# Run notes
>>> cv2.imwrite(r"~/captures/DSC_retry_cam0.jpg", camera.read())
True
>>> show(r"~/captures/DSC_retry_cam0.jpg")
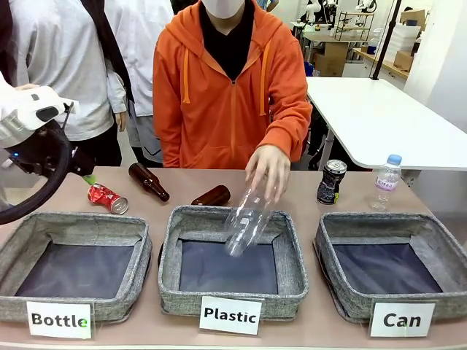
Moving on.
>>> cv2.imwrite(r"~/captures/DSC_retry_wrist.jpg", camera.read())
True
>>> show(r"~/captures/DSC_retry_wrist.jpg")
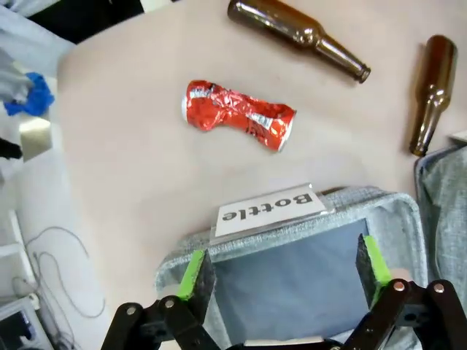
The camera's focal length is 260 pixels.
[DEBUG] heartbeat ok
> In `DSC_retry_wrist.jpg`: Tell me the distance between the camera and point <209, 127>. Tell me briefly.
Looking through the camera, point <209, 127> is about 30 cm away.
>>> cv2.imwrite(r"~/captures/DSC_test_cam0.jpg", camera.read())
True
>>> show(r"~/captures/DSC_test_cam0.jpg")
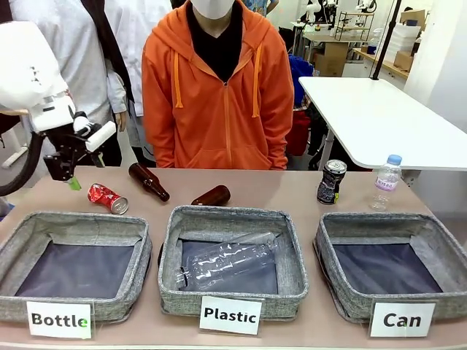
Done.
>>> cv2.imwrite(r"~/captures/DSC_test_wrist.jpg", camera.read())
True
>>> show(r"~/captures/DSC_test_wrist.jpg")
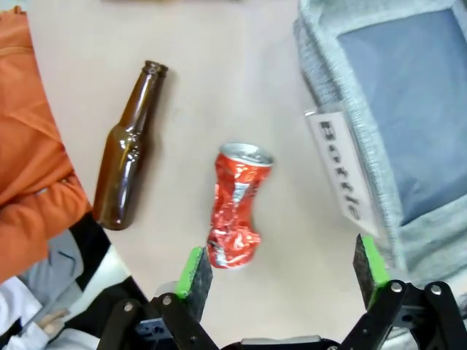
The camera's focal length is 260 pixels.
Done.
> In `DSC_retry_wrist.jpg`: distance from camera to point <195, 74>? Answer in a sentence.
Seen from the camera, point <195, 74> lies at a depth of 32 cm.
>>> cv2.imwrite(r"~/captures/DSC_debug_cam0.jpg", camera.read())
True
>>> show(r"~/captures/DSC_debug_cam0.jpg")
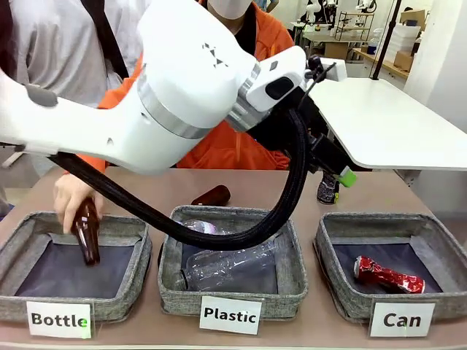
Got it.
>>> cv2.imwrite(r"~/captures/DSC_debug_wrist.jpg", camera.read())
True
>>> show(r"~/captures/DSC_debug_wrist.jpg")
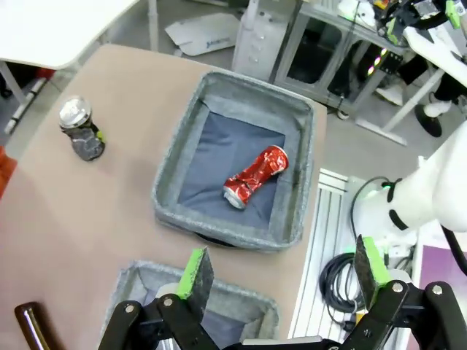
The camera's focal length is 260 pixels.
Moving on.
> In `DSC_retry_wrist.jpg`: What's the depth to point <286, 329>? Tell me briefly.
The camera is separated from point <286, 329> by 31 cm.
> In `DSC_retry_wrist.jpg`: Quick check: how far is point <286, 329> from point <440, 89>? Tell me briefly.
Between point <286, 329> and point <440, 89>, the distance is 38 cm.
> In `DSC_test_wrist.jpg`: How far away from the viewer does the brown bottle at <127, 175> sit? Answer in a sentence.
The range from the camera to the brown bottle at <127, 175> is 26 cm.
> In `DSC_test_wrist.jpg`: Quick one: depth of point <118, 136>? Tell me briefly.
The camera is separated from point <118, 136> by 25 cm.
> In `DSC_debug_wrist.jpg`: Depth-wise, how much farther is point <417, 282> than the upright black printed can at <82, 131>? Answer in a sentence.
How much farther point <417, 282> is than the upright black printed can at <82, 131> from the camera: 17 cm.
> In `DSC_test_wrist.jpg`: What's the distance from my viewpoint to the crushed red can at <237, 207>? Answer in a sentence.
The crushed red can at <237, 207> is at a depth of 24 cm.
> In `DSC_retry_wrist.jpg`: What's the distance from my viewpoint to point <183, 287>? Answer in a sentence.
From where the picture was taken, point <183, 287> is about 11 cm away.
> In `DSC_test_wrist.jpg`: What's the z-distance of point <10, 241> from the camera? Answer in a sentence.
From where the picture was taken, point <10, 241> is about 34 cm away.
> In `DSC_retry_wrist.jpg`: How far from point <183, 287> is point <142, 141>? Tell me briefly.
Point <142, 141> and point <183, 287> sit about 25 cm from each other.
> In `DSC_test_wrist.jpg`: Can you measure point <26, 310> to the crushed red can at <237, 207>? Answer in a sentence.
Going straight from point <26, 310> to the crushed red can at <237, 207> covers 81 cm.
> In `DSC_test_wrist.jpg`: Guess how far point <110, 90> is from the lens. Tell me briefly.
In camera coordinates, point <110, 90> has a depth of 28 cm.
